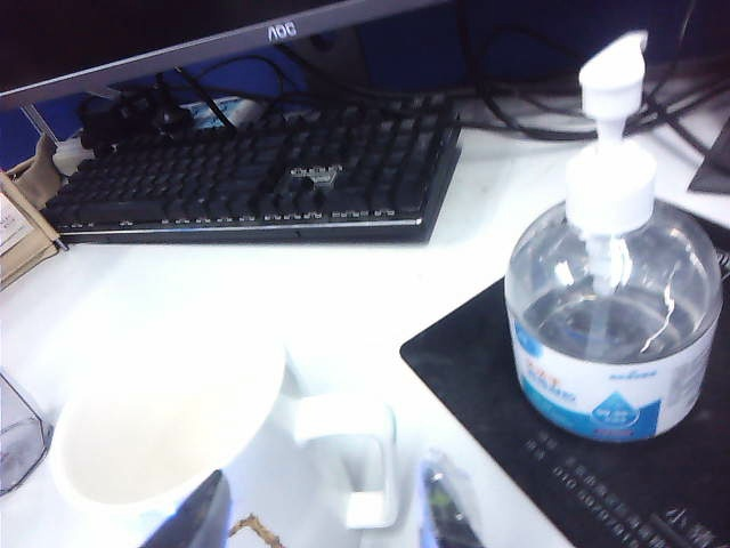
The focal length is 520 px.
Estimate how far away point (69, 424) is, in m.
0.180
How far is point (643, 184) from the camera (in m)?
0.183
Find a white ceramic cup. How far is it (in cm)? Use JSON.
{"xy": [145, 428], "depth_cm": 20.2}
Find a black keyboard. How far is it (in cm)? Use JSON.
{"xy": [348, 171], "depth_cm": 40.8}
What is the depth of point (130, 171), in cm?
53.3
